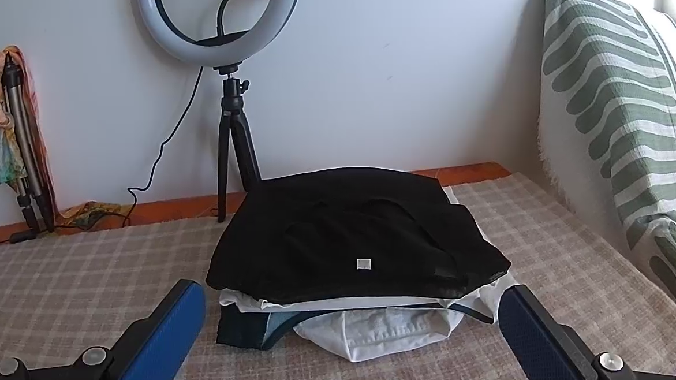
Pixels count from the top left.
Operator: What length does the black garment @ (299, 237) have?
A: 5.8 in B: 10.9 in
Robot: B
Operator: How far from the camera would you say the black tripod @ (232, 128) is?
A: 19.1 in B: 119.8 in C: 35.3 in D: 65.0 in
Robot: A
Operator: Determine the distance from the black tripod @ (232, 128) to the black garment @ (299, 237).
A: 8.7 in B: 5.8 in C: 13.1 in
Robot: A
